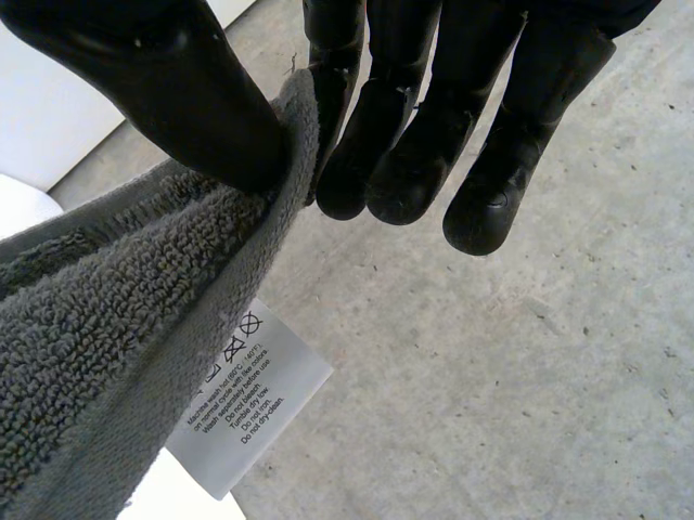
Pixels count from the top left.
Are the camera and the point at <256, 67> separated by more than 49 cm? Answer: yes
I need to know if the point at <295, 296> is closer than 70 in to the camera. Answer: yes
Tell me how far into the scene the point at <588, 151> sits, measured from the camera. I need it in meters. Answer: about 0.701 m
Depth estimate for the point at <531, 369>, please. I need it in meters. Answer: about 0.639 m
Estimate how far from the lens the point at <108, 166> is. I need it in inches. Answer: about 37.5 in
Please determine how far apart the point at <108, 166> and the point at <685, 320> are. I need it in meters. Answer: about 1.113 m
